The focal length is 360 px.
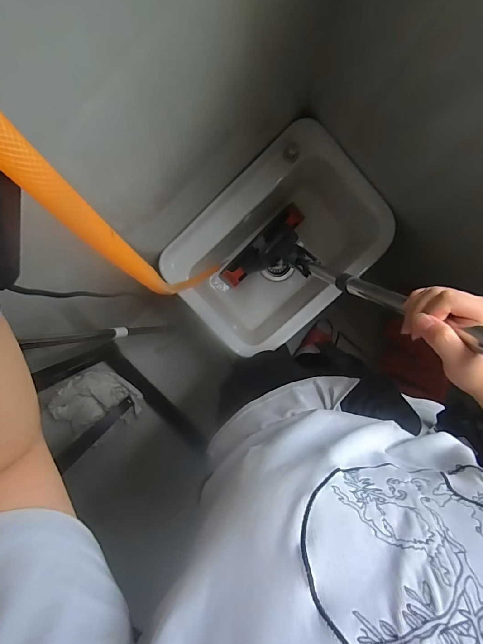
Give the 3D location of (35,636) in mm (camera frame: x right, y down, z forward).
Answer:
(-92, 141, 151)

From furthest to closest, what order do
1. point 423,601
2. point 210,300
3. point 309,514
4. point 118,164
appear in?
point 210,300 → point 118,164 → point 309,514 → point 423,601

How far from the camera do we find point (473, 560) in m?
0.169

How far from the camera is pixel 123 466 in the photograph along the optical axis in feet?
4.098

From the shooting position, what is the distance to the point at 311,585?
0.527 ft

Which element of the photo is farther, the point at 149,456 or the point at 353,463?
the point at 149,456

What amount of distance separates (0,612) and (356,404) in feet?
1.054

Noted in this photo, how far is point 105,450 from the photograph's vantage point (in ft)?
4.125

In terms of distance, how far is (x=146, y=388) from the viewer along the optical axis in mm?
1287

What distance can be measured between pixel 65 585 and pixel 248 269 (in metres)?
0.916

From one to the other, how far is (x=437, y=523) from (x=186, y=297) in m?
0.726

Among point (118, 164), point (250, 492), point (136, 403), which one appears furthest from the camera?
point (136, 403)

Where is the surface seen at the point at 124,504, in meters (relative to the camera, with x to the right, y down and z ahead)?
(-0.410, 0.642, 1.213)

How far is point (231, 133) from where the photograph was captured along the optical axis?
86.1 cm

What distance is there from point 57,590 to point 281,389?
0.296 meters

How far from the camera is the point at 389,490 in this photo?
8.26 inches

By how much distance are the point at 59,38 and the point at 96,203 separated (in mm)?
278

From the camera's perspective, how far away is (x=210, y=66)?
0.770m

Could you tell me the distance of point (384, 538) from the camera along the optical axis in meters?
0.181

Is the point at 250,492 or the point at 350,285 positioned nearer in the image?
the point at 250,492

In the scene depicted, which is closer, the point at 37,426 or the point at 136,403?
the point at 37,426

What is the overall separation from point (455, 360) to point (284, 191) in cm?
88.5

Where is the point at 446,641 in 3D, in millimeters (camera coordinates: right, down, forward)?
(86, 134, 141)
